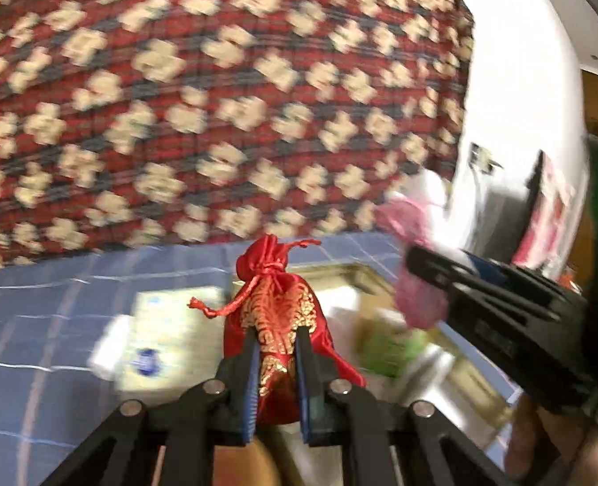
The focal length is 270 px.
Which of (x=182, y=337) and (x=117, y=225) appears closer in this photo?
(x=182, y=337)

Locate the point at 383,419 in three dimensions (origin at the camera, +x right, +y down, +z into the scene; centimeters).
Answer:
(2.6, 5.0, 6.4)

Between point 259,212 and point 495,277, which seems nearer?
point 495,277

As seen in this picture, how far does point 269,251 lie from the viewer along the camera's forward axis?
0.532 feet

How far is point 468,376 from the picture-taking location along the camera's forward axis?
0.215 meters

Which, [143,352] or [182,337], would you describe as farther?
[182,337]

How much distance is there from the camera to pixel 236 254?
1.537 ft

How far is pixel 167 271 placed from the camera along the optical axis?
38.8 centimetres

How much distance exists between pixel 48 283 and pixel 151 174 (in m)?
0.257

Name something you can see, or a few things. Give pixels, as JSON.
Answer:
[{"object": "table", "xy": [19, 339]}]

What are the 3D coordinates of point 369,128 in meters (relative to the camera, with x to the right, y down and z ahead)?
(0.153, -0.245, 0.528)

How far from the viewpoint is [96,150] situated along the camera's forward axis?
0.319 metres

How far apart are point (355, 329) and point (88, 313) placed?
33.6cm

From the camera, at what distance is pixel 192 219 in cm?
46.2

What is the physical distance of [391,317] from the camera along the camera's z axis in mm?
246

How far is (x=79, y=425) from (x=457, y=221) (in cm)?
100.9

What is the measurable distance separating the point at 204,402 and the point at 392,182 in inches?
25.09

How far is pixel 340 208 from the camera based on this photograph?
593mm
